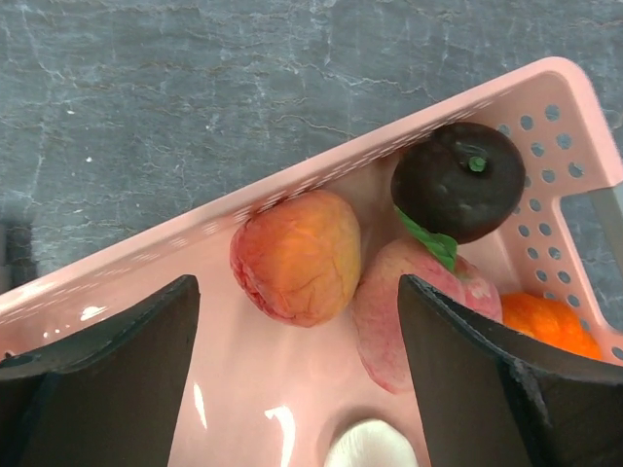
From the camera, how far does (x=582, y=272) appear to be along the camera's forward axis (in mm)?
231

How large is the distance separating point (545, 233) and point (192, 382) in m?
0.212

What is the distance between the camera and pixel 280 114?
0.788ft

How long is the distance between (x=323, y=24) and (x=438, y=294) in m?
0.191

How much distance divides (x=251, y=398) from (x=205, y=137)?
0.146 meters

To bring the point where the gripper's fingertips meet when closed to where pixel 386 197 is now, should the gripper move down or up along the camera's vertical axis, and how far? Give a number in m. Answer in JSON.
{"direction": "up", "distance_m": 0.038}

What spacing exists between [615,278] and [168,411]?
307mm

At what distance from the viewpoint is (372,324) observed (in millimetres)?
194

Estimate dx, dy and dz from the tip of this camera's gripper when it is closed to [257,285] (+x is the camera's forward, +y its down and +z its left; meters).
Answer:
(0.035, 0.006, 0.019)

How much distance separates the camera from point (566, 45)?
28.7cm

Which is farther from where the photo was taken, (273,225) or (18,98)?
(18,98)

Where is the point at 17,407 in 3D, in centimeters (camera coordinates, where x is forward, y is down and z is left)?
(5.4, 2.3, 3.9)

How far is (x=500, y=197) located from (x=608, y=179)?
0.047 metres

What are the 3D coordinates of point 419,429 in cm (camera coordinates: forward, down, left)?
(25.1, 11.7, -6.4)

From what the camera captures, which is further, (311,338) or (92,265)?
(311,338)

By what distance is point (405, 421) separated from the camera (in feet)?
0.818

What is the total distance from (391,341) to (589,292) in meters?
0.125

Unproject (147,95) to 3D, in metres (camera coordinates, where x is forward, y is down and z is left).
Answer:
(0.224, -0.074, 0.088)

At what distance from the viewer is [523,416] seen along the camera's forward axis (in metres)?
0.067

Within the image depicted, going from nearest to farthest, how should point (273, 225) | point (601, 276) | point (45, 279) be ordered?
point (45, 279)
point (273, 225)
point (601, 276)

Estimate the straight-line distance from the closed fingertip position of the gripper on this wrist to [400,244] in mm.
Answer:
75

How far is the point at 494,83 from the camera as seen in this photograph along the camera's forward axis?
179mm

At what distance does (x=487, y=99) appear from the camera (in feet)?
0.616

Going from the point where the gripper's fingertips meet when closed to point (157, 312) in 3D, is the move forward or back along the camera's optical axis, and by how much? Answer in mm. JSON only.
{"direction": "back", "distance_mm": 44}

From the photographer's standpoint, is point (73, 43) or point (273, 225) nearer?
point (273, 225)

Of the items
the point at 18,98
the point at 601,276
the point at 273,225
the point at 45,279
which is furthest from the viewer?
the point at 601,276

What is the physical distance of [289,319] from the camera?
0.187 metres
